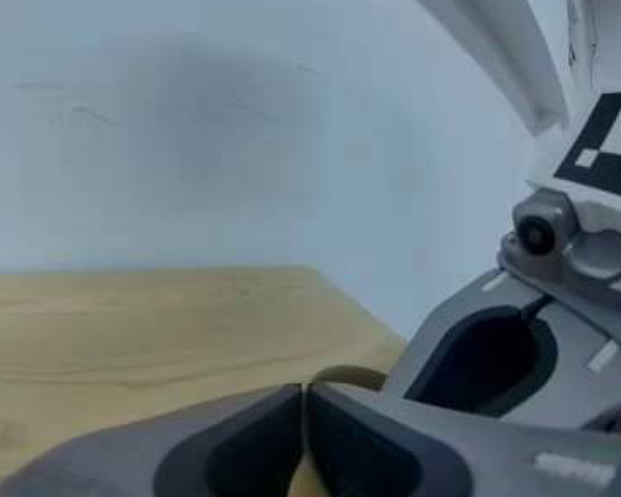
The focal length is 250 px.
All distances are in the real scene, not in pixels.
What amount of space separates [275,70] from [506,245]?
0.36m

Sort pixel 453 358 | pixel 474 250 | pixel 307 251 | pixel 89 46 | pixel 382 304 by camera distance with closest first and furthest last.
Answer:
pixel 453 358
pixel 89 46
pixel 307 251
pixel 382 304
pixel 474 250

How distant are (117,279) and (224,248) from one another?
157mm

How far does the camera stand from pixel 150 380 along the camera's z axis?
0.529 ft

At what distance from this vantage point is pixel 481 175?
0.72 metres

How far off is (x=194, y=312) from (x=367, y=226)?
37.7 centimetres

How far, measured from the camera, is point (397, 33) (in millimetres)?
397

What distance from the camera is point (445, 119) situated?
21.54 inches

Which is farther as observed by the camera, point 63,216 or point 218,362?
point 63,216

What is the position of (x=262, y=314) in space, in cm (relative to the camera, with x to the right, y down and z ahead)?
(-5.5, 7.6, 28.3)

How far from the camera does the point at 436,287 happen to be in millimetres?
760

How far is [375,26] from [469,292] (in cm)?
48.8

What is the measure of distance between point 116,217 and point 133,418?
0.25 metres

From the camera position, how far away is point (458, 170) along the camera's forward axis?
641 mm

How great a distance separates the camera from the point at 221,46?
271 millimetres

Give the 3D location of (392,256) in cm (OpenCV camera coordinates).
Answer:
(19.5, 2.0, 59.5)

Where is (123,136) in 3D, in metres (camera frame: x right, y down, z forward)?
(-0.225, -0.138, 0.251)

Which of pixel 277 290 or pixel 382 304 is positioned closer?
pixel 277 290

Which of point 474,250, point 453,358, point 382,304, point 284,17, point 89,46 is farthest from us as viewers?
point 474,250

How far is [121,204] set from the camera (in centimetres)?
27.7

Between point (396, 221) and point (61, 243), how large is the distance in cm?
60.3

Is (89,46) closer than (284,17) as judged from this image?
Yes

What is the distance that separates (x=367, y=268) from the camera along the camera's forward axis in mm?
561
